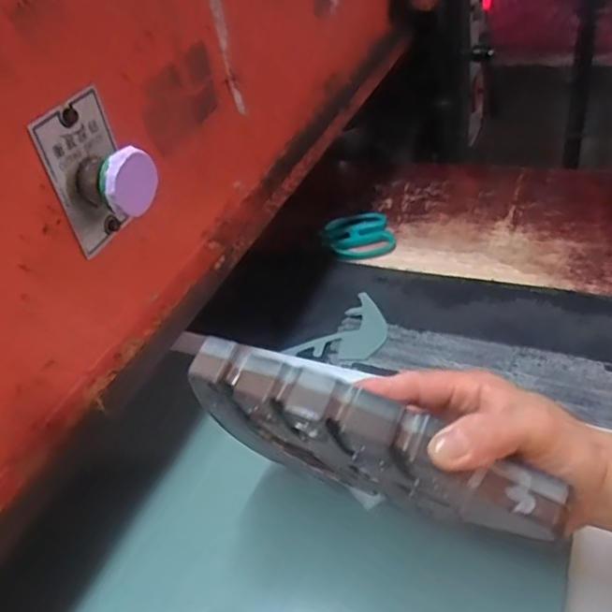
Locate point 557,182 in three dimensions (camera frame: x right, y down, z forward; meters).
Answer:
(0.304, -0.149, 0.751)

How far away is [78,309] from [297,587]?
21.3 centimetres

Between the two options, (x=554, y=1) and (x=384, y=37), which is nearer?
(x=384, y=37)

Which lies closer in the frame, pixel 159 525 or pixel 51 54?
pixel 51 54

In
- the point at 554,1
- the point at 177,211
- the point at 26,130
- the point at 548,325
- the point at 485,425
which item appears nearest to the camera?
the point at 485,425

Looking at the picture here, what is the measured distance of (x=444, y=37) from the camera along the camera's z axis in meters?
0.936

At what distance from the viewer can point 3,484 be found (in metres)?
0.349

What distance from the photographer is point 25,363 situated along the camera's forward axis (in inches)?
14.02

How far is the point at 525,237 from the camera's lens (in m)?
0.675

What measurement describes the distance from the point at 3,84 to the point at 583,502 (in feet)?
1.146

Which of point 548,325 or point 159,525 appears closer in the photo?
point 159,525

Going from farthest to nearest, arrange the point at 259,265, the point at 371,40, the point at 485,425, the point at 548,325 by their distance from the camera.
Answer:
1. the point at 371,40
2. the point at 259,265
3. the point at 548,325
4. the point at 485,425

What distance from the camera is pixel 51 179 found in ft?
1.167

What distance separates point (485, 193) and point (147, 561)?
0.571 metres

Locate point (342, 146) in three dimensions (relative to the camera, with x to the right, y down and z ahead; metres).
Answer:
(0.055, -0.239, 0.928)

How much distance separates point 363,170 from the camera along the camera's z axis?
0.870 m

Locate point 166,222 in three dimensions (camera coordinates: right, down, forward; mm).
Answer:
(-105, -63, 466)

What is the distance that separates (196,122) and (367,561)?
1.106 ft

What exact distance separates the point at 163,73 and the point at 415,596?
0.374 m

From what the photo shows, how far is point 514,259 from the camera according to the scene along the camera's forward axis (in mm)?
647

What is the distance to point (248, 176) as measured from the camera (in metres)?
0.573

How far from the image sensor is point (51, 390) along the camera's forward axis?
376 mm

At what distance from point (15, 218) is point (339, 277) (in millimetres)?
372
